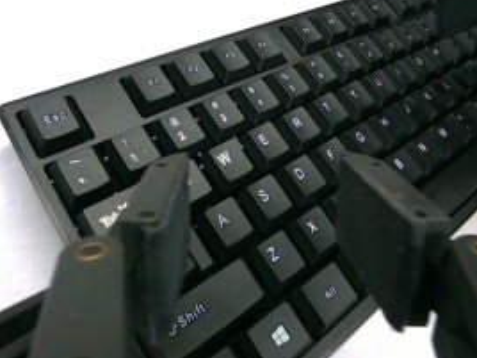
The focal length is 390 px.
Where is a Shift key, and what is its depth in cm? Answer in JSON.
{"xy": [210, 310], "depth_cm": 11.8}
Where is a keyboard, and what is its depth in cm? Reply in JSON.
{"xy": [339, 81], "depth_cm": 18.1}
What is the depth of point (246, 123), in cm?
15.3
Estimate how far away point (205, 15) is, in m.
0.203
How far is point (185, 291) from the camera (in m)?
0.122
